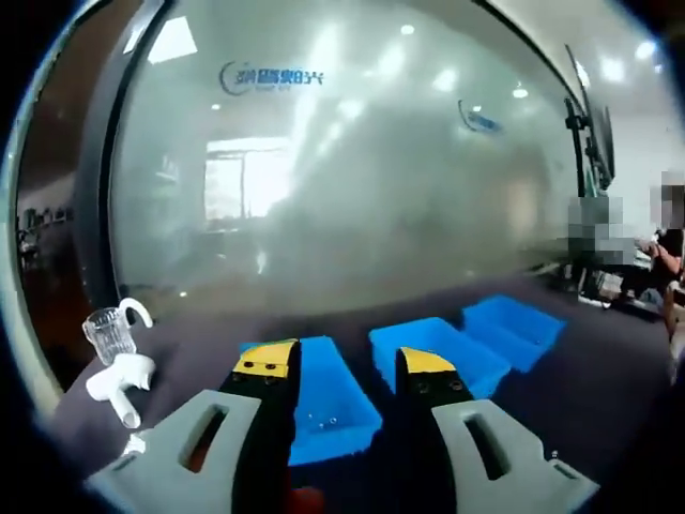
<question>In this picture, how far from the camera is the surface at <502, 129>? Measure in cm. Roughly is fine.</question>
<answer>60</answer>
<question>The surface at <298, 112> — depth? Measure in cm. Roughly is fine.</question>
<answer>41</answer>
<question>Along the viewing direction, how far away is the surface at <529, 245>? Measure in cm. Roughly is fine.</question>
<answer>74</answer>
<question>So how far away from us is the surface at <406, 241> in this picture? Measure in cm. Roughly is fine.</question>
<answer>54</answer>
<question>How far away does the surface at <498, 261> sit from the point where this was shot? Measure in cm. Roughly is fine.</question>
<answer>67</answer>
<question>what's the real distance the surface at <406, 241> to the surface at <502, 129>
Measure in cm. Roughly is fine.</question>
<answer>59</answer>
